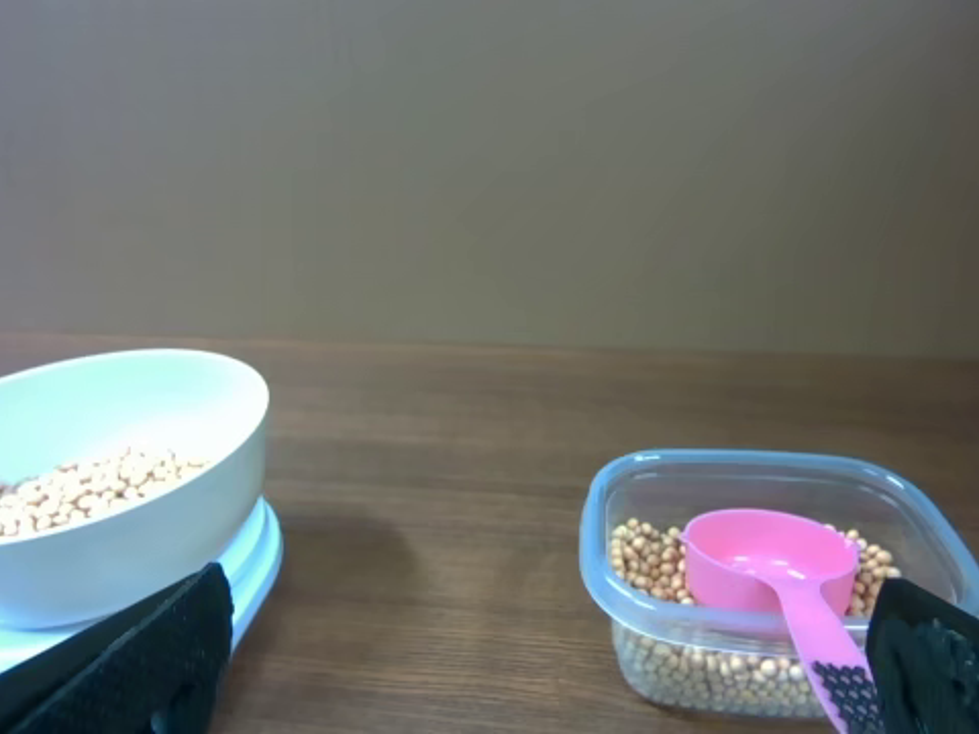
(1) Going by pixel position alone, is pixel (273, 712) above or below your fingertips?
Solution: below
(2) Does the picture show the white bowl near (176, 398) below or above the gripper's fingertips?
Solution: above
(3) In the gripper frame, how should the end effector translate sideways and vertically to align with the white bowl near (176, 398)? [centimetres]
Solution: left: 21.9 cm and down: 10.4 cm
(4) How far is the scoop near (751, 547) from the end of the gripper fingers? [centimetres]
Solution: ~25.2 cm
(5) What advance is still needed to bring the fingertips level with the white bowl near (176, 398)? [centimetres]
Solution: ~26.4 cm
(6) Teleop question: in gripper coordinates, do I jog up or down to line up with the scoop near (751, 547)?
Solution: down
